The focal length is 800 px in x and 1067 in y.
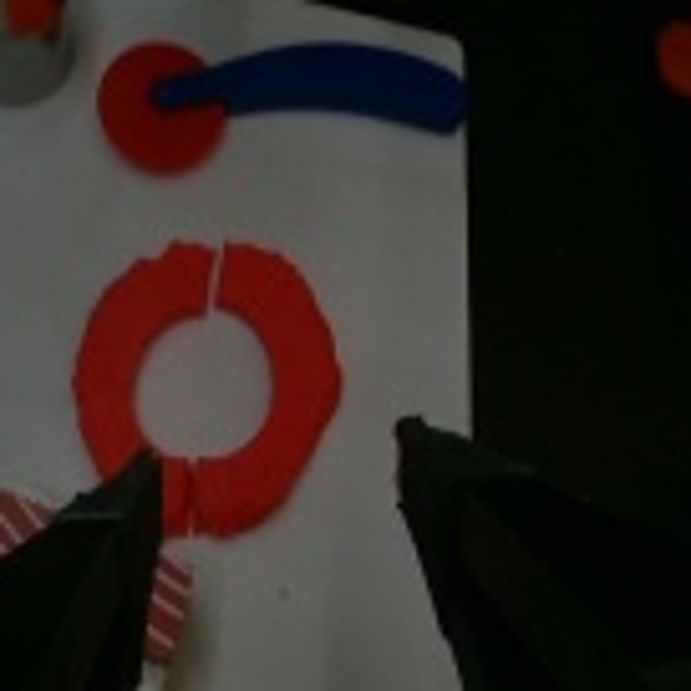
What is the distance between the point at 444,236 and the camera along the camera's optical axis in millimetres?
339

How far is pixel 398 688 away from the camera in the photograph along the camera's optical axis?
0.883 ft

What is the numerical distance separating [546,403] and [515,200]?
7.2 cm

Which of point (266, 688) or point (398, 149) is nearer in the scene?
point (266, 688)

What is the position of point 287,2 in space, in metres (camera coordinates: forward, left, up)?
(0.367, 0.027, 0.119)

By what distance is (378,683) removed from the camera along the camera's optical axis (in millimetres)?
268

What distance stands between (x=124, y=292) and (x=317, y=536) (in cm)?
10.0

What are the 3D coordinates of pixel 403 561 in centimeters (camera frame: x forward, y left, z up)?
(28.5, -2.0, -5.7)

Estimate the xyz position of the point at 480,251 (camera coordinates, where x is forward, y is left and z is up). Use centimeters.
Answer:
(33.9, -5.5, 2.9)

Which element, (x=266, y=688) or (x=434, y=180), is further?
(x=434, y=180)

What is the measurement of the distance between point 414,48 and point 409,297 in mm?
100

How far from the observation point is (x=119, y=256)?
0.998 feet

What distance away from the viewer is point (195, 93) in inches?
12.94

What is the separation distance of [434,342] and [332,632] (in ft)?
0.317

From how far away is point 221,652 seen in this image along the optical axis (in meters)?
0.261

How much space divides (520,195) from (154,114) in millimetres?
159

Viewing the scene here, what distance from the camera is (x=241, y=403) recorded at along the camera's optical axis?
0.293 m

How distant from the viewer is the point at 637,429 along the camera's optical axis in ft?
1.059

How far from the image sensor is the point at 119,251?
305 mm

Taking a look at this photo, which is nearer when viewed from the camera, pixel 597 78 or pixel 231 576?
pixel 231 576

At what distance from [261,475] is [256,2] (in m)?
0.173
